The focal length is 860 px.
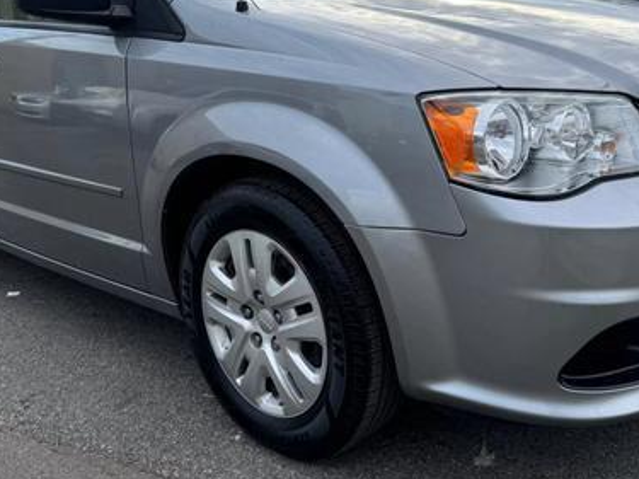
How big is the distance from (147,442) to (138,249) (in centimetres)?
60

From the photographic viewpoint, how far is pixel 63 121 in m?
2.86

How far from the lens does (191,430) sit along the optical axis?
8.84ft

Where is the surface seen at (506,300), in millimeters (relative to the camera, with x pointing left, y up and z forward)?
(-414, -135, 1893)

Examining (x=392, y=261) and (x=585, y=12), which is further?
(x=585, y=12)

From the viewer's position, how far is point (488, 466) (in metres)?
2.40

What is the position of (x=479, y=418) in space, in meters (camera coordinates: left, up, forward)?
(-0.49, -0.54, 2.64)

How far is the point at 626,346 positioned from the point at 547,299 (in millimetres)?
288

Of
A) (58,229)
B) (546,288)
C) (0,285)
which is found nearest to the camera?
(546,288)

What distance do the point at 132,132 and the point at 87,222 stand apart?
0.49 m

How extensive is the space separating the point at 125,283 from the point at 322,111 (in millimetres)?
1171

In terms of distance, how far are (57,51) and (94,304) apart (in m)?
1.33

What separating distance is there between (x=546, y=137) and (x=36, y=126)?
1.86 m

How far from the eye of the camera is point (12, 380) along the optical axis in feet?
10.3

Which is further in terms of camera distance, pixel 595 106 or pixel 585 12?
pixel 585 12

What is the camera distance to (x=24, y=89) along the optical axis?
302 cm

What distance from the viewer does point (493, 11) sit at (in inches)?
95.5

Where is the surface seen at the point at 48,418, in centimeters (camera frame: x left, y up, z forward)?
(88, -58, 284)

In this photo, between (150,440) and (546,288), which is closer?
(546,288)

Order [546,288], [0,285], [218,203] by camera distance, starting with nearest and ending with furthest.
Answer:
1. [546,288]
2. [218,203]
3. [0,285]

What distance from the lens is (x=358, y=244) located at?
205cm

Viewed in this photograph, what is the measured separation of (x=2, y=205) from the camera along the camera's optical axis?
3.42 meters

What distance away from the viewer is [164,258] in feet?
8.86
